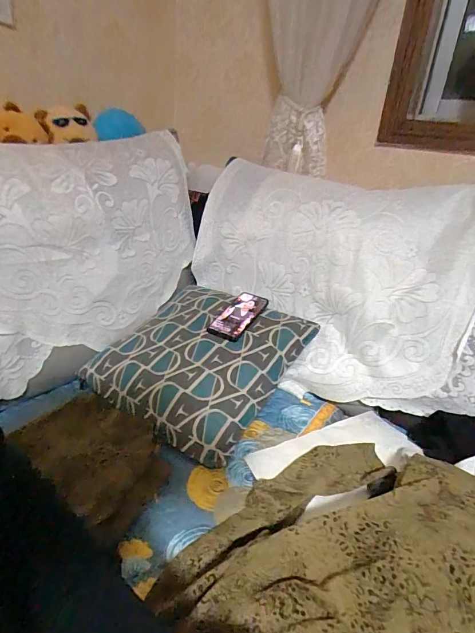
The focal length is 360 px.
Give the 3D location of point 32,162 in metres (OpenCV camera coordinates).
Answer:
(-0.428, -0.323, 0.761)

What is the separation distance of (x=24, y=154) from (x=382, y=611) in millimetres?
973

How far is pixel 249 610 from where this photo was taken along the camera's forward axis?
40.3cm

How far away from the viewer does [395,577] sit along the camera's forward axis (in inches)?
15.83

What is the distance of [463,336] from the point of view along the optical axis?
0.705 m

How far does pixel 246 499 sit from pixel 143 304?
0.522 m

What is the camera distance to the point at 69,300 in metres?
0.773

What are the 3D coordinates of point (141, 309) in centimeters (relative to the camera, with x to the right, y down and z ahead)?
(-23.9, -1.6, 90.2)

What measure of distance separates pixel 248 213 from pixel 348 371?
446 millimetres

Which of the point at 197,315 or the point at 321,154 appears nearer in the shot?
the point at 197,315

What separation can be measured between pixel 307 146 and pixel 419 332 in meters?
0.590

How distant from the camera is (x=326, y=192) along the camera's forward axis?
2.743 ft

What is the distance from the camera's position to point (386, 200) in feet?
2.658

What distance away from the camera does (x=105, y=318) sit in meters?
0.840

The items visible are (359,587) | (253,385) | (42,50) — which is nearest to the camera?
(359,587)

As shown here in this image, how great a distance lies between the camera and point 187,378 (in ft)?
2.247

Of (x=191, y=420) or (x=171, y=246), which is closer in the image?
(x=191, y=420)

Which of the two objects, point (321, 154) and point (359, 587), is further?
point (321, 154)

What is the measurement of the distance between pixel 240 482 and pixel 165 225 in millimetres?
641

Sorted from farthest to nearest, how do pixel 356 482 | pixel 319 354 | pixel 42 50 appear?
pixel 42 50, pixel 319 354, pixel 356 482

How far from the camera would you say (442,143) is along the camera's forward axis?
3.187 ft

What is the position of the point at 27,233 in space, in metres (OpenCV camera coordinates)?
(-0.402, -0.159, 0.695)

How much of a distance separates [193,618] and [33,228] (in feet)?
2.222
